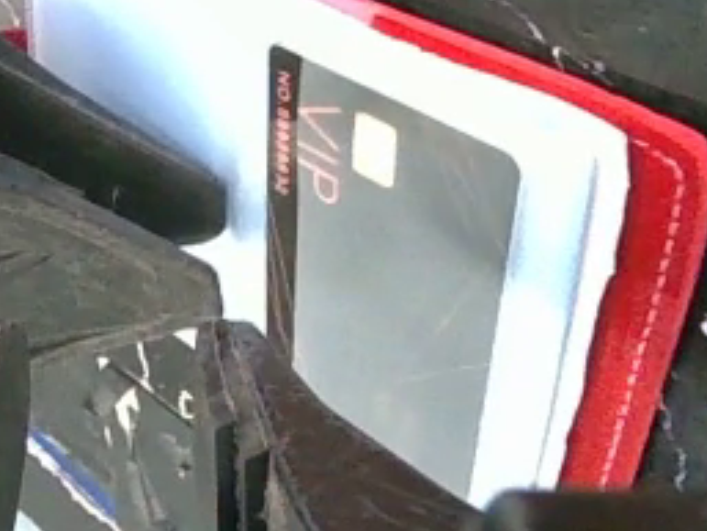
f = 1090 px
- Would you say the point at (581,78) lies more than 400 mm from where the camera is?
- No.
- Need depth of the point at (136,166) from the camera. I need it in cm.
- About 21.2 cm.
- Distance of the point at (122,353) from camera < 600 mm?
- Yes.
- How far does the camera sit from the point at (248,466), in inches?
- About 3.7 in.
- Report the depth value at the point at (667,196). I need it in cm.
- About 14.9 cm.
